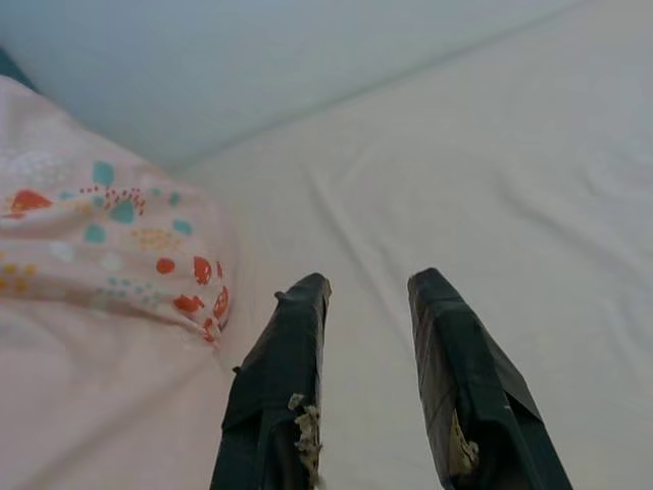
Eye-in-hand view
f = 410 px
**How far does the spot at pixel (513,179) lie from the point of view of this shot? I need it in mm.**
About 494 millimetres

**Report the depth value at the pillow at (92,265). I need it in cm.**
About 32.7 centimetres

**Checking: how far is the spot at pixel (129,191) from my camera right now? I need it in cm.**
About 43.5 centimetres

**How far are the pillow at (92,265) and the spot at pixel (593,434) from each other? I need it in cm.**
About 39.6 centimetres

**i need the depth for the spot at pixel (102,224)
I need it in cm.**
About 38.8 centimetres

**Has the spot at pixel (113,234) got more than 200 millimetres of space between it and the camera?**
Yes

